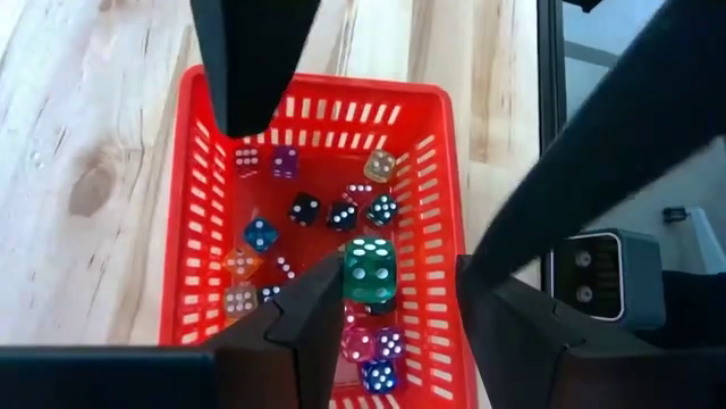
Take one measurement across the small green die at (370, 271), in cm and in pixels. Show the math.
Physical size ≈ 1.7 cm
Edges: (370, 238), (370, 301)
Size in the image = 301 − 238 = 63 px
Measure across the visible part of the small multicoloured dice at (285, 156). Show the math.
Physical size ≈ 1.6 cm
Edges: (285, 145), (285, 177)
Size in the image = 177 − 145 = 32 px
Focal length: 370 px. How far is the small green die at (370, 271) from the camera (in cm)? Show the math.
Distance = focal length × physical size / size in the image = 370 × 1.7 / 63 = 10.0 cm
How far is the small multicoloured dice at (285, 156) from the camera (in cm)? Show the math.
Distance = focal length × physical size / size in the image = 370 × 1.6 / 32 = 18.5 cm
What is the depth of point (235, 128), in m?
0.076
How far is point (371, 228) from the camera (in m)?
0.199
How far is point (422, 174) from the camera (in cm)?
18.0
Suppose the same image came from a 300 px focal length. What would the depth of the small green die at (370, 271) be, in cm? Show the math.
Distance = focal length × physical size / size in the image = 300 × 1.7 / 63 = 8.1 cm
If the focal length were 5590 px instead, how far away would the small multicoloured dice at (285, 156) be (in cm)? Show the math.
Distance = focal length × physical size / size in the image = 5590 × 1.6 / 32 = 279.5 cm
